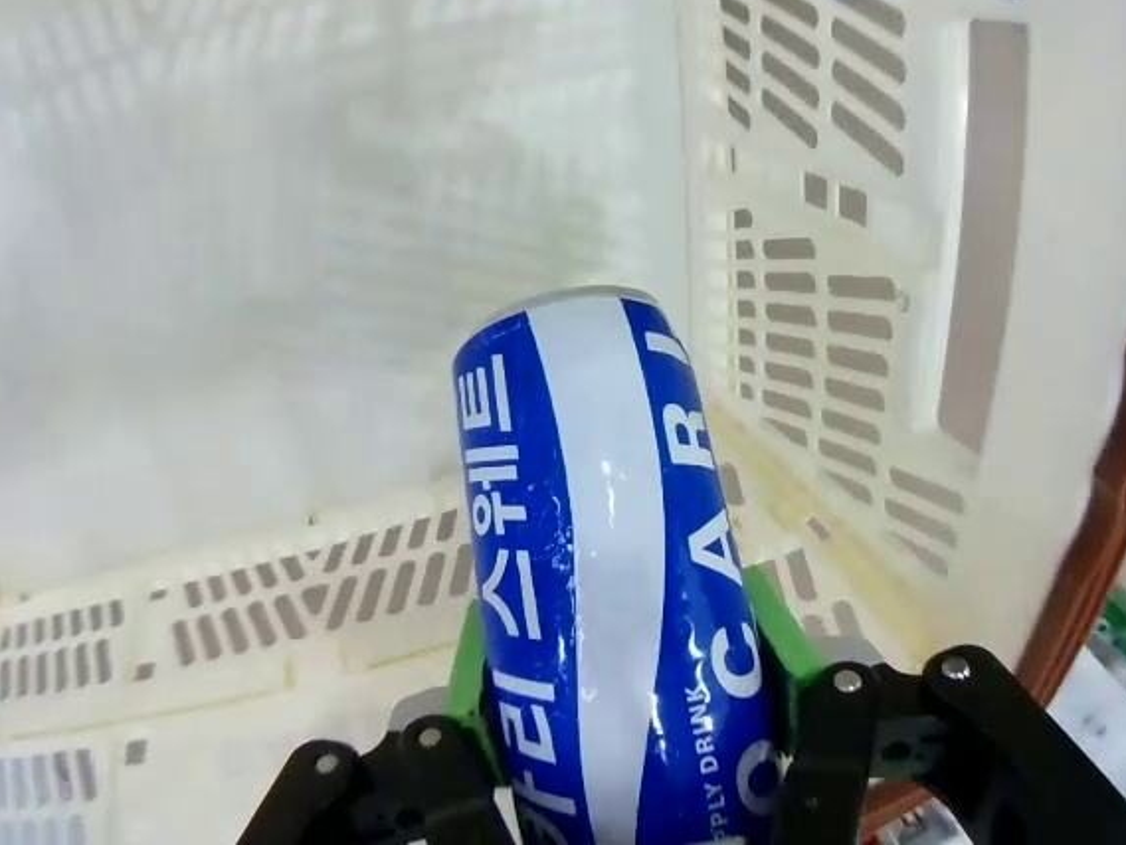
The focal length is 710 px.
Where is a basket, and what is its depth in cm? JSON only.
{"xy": [289, 133], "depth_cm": 21.1}
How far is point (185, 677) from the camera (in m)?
0.212
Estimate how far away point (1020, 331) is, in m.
0.135
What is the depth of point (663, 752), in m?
0.106
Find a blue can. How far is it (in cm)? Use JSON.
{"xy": [632, 711], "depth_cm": 10.7}
